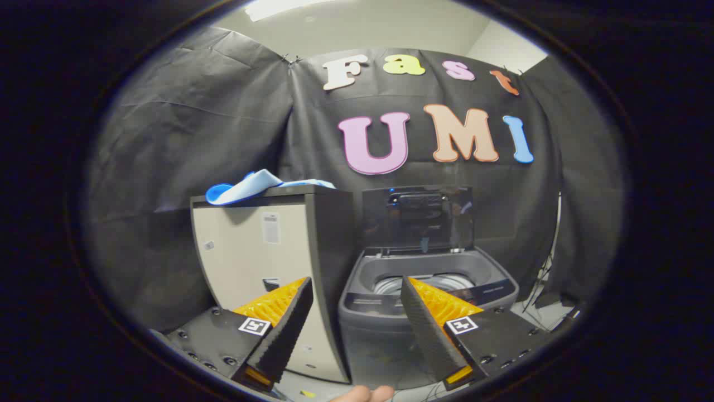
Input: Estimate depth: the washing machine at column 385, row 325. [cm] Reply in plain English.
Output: The estimated depth of the washing machine at column 385, row 325 from the camera is 24 cm.
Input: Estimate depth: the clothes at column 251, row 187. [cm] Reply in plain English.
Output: The estimated depth of the clothes at column 251, row 187 from the camera is 25 cm.
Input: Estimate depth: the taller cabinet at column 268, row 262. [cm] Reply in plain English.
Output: The estimated depth of the taller cabinet at column 268, row 262 from the camera is 28 cm.
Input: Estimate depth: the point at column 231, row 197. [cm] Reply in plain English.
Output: The estimated depth of the point at column 231, row 197 from the camera is 25 cm.
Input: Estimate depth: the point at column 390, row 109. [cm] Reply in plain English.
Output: The estimated depth of the point at column 390, row 109 from the camera is 67 cm.
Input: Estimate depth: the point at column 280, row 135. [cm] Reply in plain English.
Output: The estimated depth of the point at column 280, row 135 from the camera is 70 cm.
